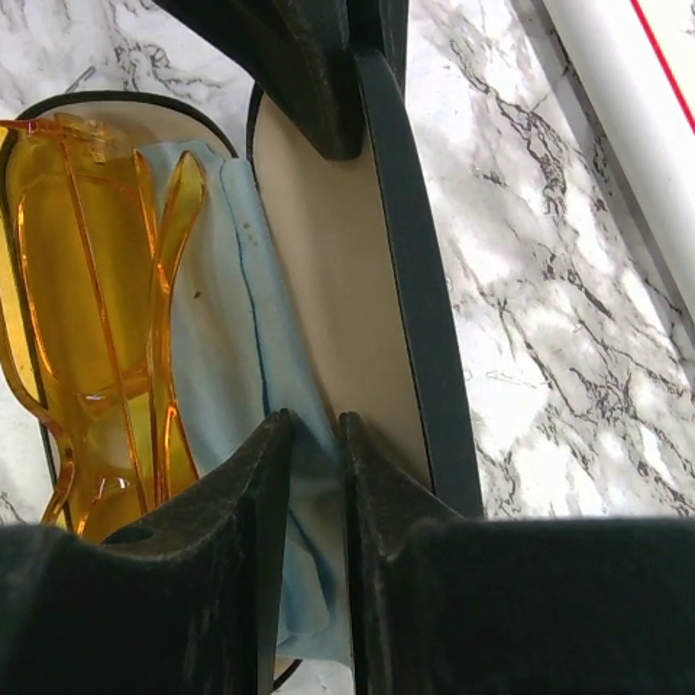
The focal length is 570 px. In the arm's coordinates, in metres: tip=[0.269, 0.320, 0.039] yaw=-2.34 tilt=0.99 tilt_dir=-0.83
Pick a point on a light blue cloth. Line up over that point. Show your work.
Light blue cloth: at (241, 368)
Going straight down, the gripper lands at: (312, 425)
Error right in the picture ≈ -0.018 m
Error up in the picture ≈ 0.016 m
Picture right, in the arm's axes = (cos(yaw), sin(yaw)) = (cos(-2.34), sin(-2.34)) = (-0.696, -0.718)
Picture up, in the arm's axes = (-sin(yaw), cos(yaw)) = (0.718, -0.696)
Move = error right × picture right + error up × picture up = -0.018 × (-0.696, -0.718) + 0.016 × (0.718, -0.696) = (0.024, 0.002) m
New position = tip + move = (0.269, 0.320) + (0.024, 0.002) = (0.293, 0.322) m
Distance to move = √(0.024² + 0.002²) = 0.024 m
Lined up before the move (within 0.02 m)? 0.024 ≥ 0.02, so no
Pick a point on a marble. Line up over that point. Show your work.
Marble: at (598, 419)
Going straight down, the gripper lands at: (312, 425)
Error right in the picture ≈ 0.091 m
Error up in the picture ≈ 0.001 m
Picture right, in the arm's axes = (cos(yaw), sin(yaw)) = (cos(-2.34), sin(-2.34)) = (-0.696, -0.718)
Picture up, in the arm's axes = (-sin(yaw), cos(yaw)) = (0.718, -0.696)
Move = error right × picture right + error up × picture up = 0.091 × (-0.696, -0.718) + 0.001 × (0.718, -0.696) = (-0.063, -0.066) m
New position = tip + move = (0.269, 0.320) + (-0.063, -0.066) = (0.206, 0.254) m
Distance to move = √((-0.063)² + (-0.066)²) = 0.091 m
Lined up before the move (within 0.02 m)? 0.091 ≥ 0.02, so no
